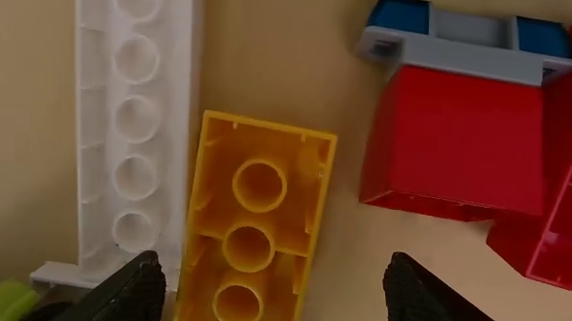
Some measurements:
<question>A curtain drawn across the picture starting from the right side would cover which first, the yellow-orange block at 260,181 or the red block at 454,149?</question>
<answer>the red block</answer>
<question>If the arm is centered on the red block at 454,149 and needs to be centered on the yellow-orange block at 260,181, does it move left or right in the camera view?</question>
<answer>left</answer>
